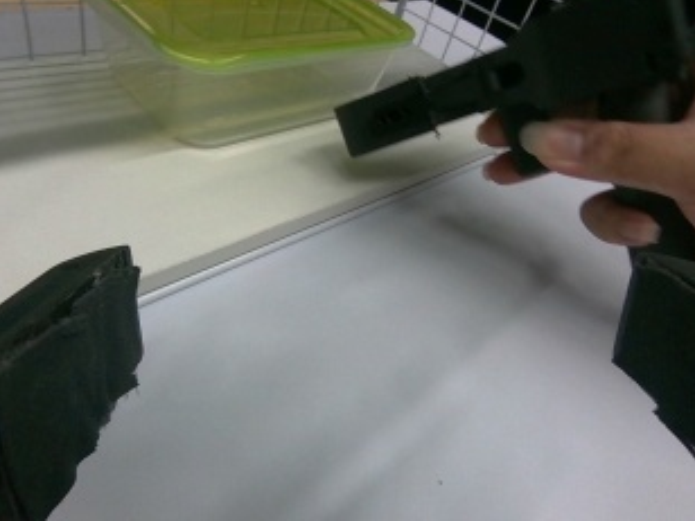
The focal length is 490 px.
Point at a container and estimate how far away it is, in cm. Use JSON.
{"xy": [240, 55], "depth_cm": 19.1}
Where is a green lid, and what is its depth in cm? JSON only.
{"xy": [247, 23], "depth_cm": 28.6}
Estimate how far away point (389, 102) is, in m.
0.203
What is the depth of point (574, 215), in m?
0.302
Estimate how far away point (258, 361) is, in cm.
17.0
